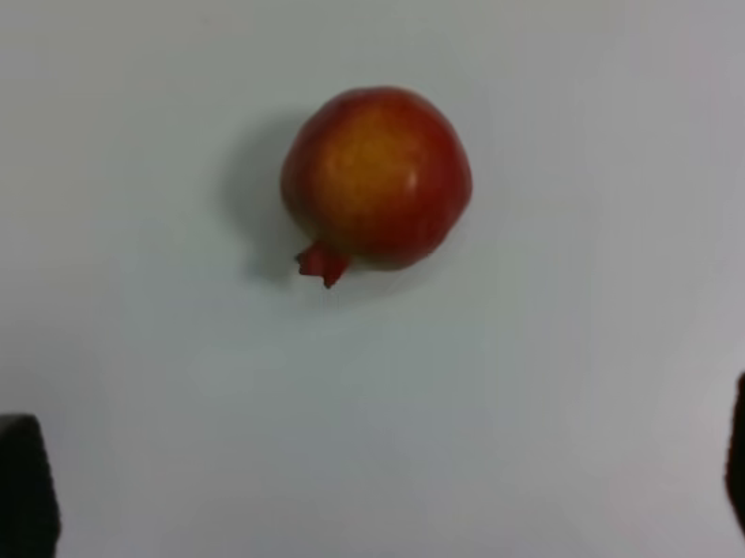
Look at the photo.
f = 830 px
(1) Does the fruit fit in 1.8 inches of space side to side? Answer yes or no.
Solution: No
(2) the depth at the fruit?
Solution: 12.4 inches
